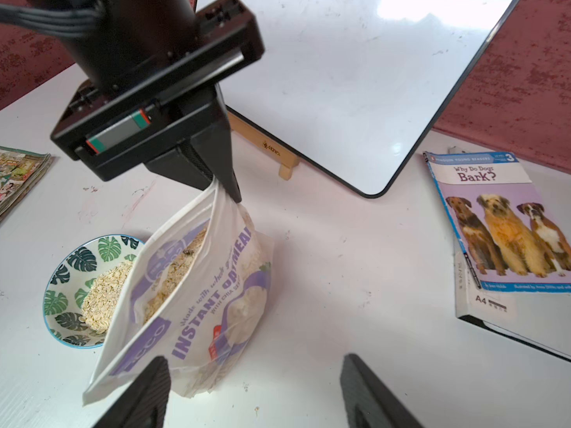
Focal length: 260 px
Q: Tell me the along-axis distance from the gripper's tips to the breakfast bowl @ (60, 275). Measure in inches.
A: 7.1 inches
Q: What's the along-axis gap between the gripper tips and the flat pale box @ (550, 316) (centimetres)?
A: 18.3 centimetres
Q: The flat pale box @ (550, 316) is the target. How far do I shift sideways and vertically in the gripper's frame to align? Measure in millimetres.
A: 369 millimetres to the right and 157 millimetres down
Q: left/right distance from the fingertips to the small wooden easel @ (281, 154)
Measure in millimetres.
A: 42 millimetres to the right
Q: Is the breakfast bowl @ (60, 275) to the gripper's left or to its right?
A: left
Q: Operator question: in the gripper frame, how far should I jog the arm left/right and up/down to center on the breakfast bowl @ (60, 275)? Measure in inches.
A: 8.8 inches to the left and 3.9 inches down
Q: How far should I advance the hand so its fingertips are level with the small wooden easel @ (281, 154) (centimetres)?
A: 34.9 centimetres
